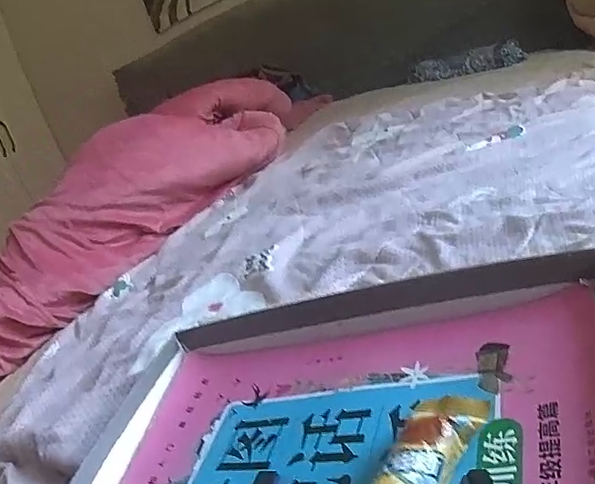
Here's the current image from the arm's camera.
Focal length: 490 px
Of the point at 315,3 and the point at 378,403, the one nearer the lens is the point at 378,403.
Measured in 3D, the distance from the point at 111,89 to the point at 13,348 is 2.24 meters.
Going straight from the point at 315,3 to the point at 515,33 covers 0.84 meters.
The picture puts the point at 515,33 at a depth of 1.65 meters.
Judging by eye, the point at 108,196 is 0.77 meters from the camera.
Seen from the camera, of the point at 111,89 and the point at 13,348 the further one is the point at 111,89.
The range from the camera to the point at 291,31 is 2.03 meters.
